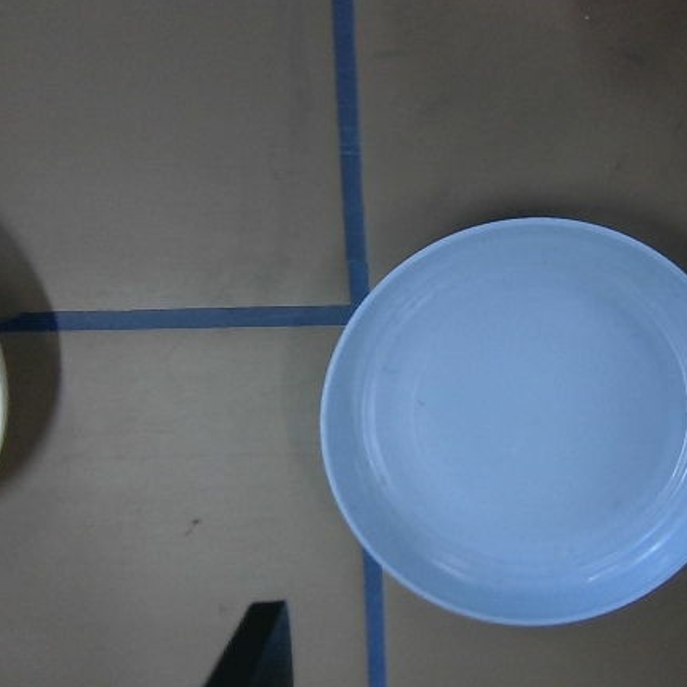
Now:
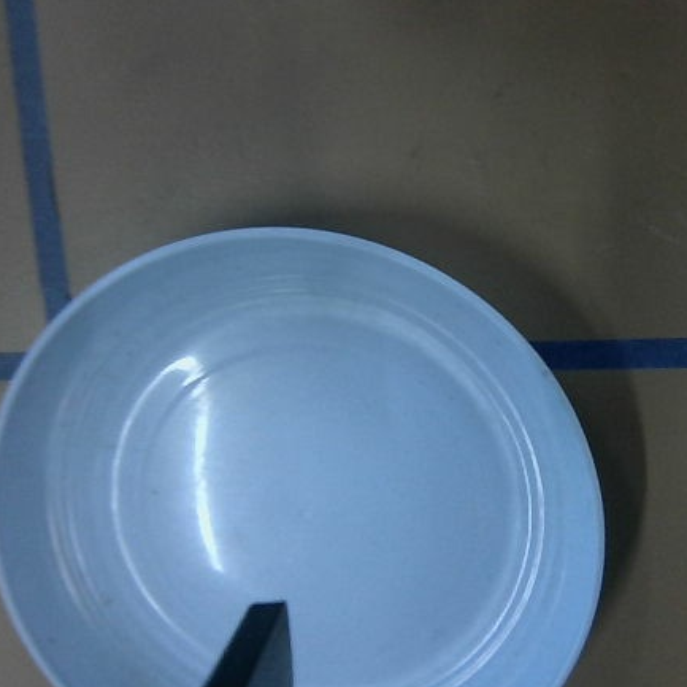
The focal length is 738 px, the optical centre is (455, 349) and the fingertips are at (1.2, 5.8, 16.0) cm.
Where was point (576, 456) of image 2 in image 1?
out of view
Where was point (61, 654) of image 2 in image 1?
[361, 517]
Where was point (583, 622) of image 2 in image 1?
out of view
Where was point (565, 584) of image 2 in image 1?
out of view
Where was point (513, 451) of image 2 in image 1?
[678, 371]
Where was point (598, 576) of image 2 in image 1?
out of view
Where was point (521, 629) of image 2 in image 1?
[677, 499]
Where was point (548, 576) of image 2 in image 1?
out of view
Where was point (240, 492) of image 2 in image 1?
[480, 403]
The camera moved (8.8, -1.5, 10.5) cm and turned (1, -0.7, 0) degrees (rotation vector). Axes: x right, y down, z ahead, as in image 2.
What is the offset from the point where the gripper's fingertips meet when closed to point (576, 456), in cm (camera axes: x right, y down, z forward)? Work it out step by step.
In image 1: out of view, so can't triangulate
Depth by eye: about 21.7 cm
Right of the camera = (x - centre x) * depth / focal length = (576 - 455) * 21.7 / 738 = 3.6 cm
Down from the camera = (y - centre y) * depth / focal length = (456 - 349) * 21.7 / 738 = 3.1 cm
Offset = (right, down, depth) - fingertips = (3.6, 3.1, 21.7) - (1.2, 5.8, 16.0) = (2.4, -2.7, 5.7) cm
Would closing now pinch that exact spot? no
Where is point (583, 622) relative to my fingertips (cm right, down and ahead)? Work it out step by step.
In image 1: out of view, so can't triangulate
Depth by eye: about 22.5 cm
Right of the camera = (x - centre x) * depth / focal length = (583 - 455) * 22.5 / 738 = 3.9 cm
Down from the camera = (y - centre y) * depth / focal length = (622 - 349) * 22.5 / 738 = 8.3 cm
Offset = (right, down, depth) - fingertips = (3.9, 8.3, 22.5) - (1.2, 5.8, 16.0) = (2.7, 2.5, 6.5) cm
Would closing now pinch that exact spot? no
